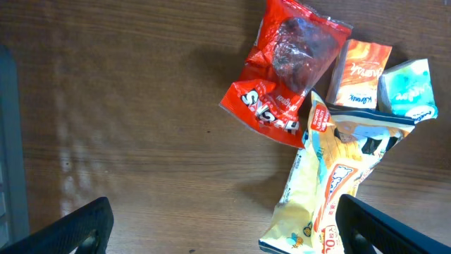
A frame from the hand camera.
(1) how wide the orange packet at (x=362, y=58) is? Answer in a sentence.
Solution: The orange packet at (x=362, y=58) is roughly 5.0 cm across.
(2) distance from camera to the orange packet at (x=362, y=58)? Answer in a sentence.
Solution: In camera coordinates, the orange packet at (x=362, y=58) has a depth of 25.3 cm.
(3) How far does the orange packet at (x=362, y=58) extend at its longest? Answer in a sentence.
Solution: The estimated length of the orange packet at (x=362, y=58) is 7.2 cm.
